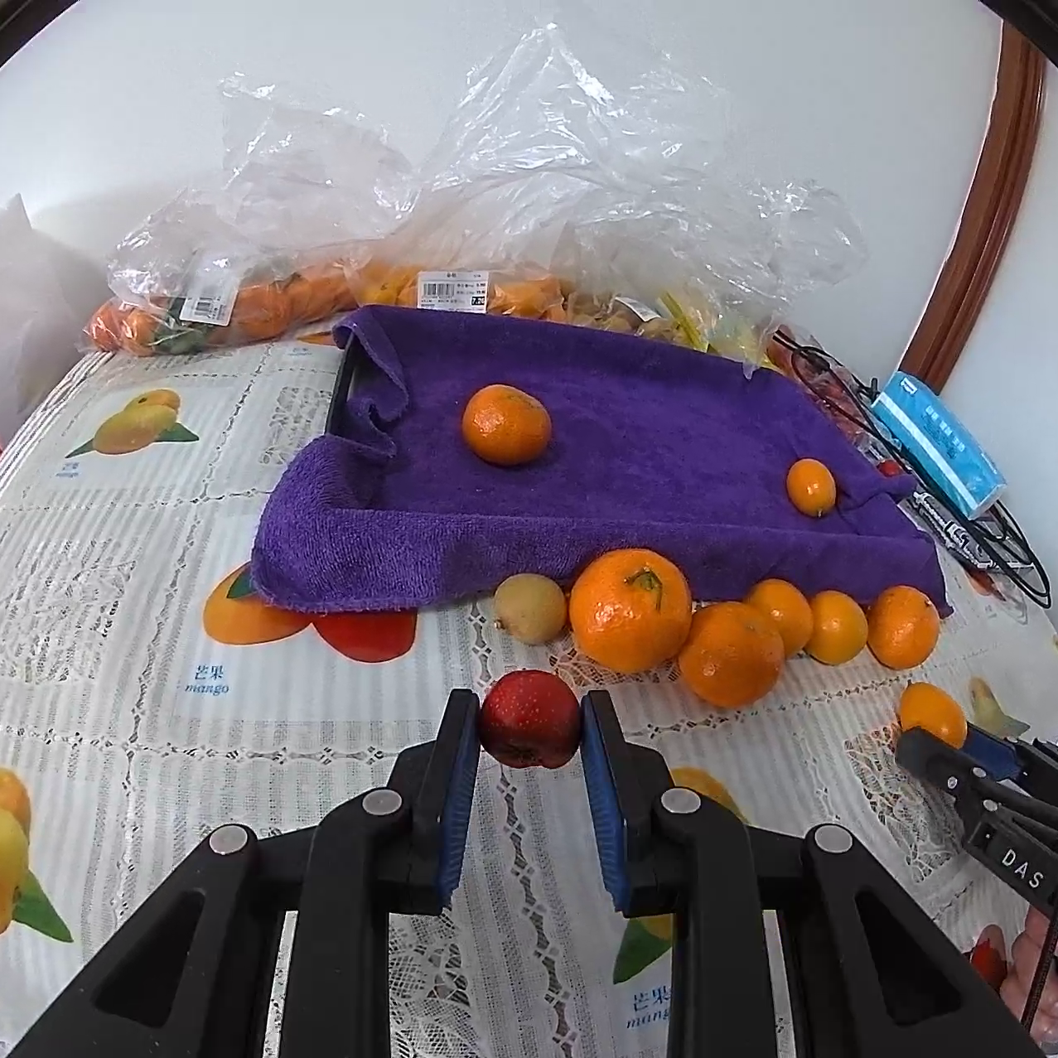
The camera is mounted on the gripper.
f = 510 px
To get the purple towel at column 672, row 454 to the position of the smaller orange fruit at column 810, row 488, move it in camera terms 0.085 meters right, 0.020 meters down and 0.019 meters back.
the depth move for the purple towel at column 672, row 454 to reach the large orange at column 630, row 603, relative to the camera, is closer
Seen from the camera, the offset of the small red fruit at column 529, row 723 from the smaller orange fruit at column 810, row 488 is 0.170 meters left, 0.084 meters down and 0.165 meters back.
